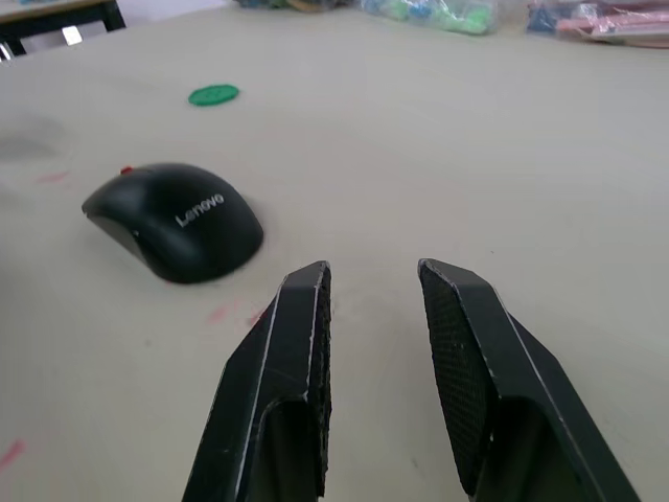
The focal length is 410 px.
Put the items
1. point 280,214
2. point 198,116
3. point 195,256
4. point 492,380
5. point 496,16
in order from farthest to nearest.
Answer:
1. point 496,16
2. point 198,116
3. point 280,214
4. point 195,256
5. point 492,380

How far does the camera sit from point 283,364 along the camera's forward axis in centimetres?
6.2

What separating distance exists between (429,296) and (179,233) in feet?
0.46

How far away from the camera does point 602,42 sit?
41.6 centimetres

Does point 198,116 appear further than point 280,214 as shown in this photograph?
Yes

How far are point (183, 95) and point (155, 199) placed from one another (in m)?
0.25

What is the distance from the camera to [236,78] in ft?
1.43

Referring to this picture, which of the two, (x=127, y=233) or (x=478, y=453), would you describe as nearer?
(x=478, y=453)

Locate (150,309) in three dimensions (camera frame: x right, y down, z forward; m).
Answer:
(-0.086, 0.029, 0.192)

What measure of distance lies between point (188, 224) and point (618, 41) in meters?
0.46

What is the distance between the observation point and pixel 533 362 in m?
0.06

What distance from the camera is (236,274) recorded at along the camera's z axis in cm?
20.5

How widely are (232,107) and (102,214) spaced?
196 millimetres

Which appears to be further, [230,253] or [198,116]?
[198,116]

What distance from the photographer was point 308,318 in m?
0.07

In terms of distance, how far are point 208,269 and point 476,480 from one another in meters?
0.16

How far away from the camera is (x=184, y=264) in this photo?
0.635ft

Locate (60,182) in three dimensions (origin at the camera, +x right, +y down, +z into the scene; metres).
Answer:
(-0.198, -0.048, 0.293)

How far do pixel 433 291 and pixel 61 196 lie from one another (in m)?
0.29

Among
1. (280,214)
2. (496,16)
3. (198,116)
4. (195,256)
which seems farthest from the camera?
(496,16)

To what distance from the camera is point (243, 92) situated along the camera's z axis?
1.307 feet

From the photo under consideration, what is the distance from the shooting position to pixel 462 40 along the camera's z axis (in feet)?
1.56

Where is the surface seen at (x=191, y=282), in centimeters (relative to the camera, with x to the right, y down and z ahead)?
(-6.9, 1.7, 20.0)
